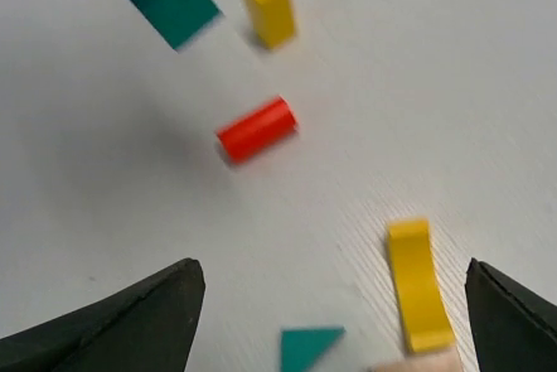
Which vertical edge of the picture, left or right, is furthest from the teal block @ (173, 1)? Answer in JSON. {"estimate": "right"}
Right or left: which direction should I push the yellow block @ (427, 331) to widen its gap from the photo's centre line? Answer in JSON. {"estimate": "right"}
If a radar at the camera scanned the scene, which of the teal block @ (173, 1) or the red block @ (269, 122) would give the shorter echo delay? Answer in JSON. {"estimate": "the teal block"}
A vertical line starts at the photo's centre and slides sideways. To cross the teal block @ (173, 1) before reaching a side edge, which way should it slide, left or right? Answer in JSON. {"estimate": "left"}
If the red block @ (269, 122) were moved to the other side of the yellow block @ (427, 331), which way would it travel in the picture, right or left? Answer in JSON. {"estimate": "right"}
